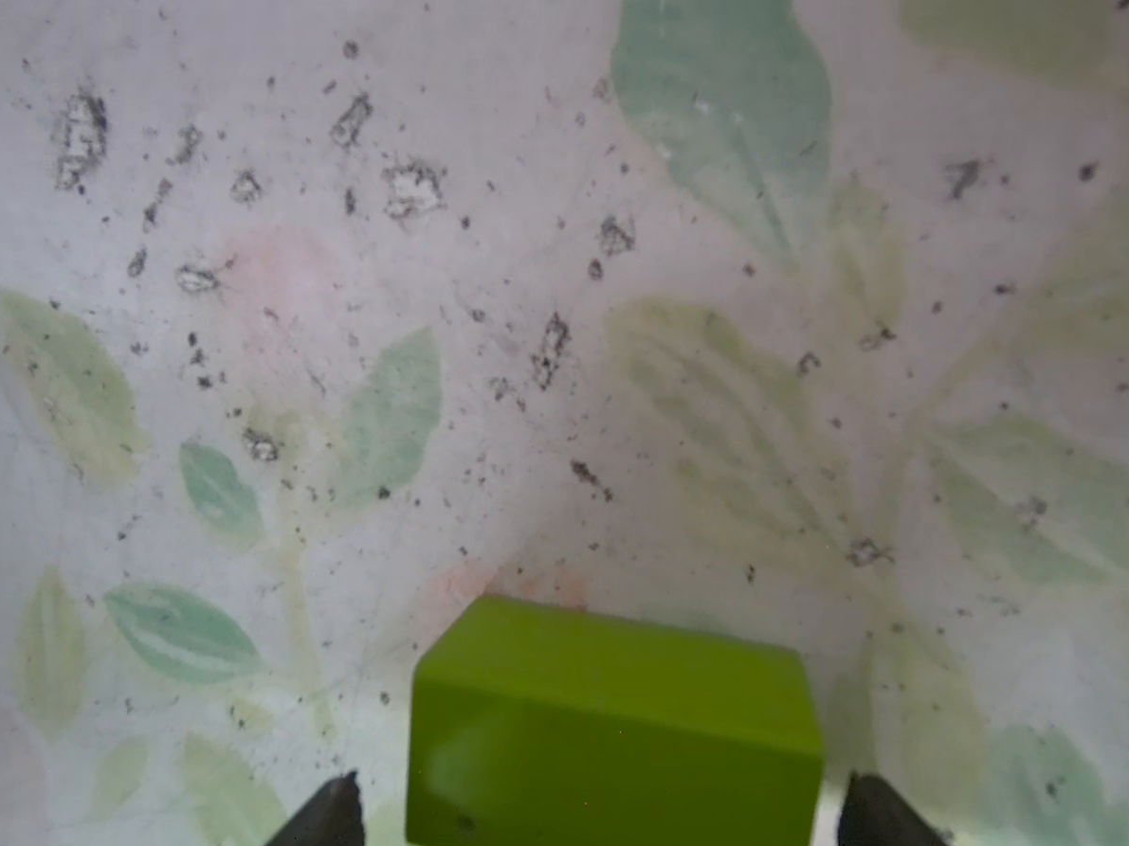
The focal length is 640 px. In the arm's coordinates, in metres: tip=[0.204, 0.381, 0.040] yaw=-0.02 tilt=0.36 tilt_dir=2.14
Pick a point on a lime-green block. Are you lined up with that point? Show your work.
Lime-green block: at (610, 764)
Where the gripper would land: (598, 807)
Gap right in the picture ≈ 0.002 m
Gap up in the picture ≈ 0.007 m
Picture right, in the arm's axes = (cos(yaw), sin(yaw)) = (cos(-0.02), sin(-0.02)) = (1.000, -0.020)
Picture up, in the arm's axes = (-sin(yaw), cos(yaw)) = (0.020, 1.000)
Move = gap right · picture right + gap up · picture up = 0.002 · (1.000, -0.020) + 0.007 · (0.020, 1.000) = (0.002, 0.007) m
New position = tip + move = (0.204, 0.381) + (0.002, 0.007) = (0.206, 0.388) m
Length of the move = √(0.002² + 0.007²) = 0.007 m
Lined up (within 0.02 m)? 0.007 < 0.02, so yes
